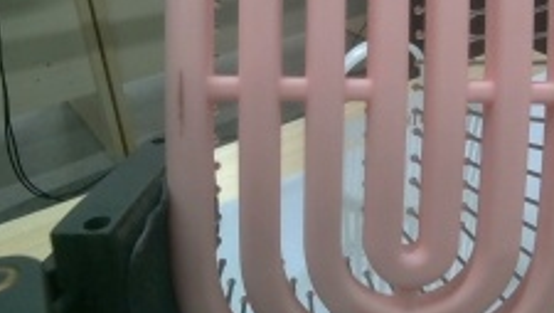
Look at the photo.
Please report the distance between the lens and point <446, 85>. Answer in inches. 2.8 inches
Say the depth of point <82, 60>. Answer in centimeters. 143.6 centimeters
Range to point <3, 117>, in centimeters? 136.3 centimeters
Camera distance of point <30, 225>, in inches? 17.8 inches
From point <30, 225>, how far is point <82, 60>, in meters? 1.073 meters
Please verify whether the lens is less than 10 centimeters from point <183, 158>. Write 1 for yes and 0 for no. 1
